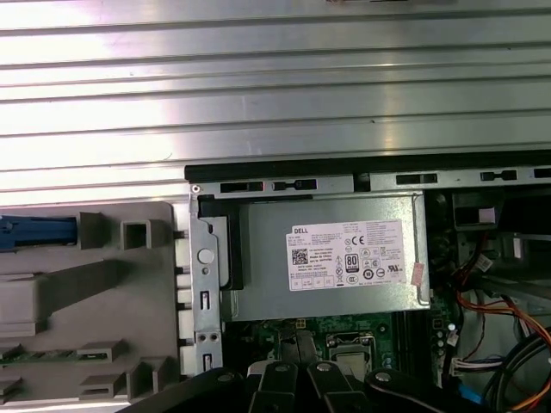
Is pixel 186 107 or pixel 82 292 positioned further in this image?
pixel 186 107

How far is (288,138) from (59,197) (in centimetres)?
26.5

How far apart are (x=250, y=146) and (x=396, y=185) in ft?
0.673

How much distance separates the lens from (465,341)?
359mm

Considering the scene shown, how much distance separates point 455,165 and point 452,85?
0.750ft

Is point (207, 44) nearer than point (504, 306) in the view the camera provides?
No

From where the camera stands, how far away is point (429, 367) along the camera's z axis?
35.6cm

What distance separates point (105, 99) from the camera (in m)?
0.382

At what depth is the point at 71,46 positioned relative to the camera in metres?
0.383

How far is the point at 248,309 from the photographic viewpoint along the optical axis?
220 mm

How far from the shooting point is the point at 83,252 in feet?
1.210

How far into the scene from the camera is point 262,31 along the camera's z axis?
389mm

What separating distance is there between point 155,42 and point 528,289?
448mm

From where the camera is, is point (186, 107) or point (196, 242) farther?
point (186, 107)

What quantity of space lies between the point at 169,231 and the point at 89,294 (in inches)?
3.87

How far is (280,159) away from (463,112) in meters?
0.220

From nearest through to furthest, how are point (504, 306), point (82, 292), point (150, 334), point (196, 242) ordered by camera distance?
point (196, 242)
point (82, 292)
point (504, 306)
point (150, 334)

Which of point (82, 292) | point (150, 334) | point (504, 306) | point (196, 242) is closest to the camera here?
point (196, 242)

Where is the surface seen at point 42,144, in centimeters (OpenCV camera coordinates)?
(-26.2, -7.4, 37.9)

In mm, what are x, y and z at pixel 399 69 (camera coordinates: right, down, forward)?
(144, -164, 392)

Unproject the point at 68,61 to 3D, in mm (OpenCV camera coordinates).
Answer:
(-235, -170, 382)

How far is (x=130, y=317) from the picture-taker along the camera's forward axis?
1.209 ft

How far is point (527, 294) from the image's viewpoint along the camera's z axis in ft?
0.910
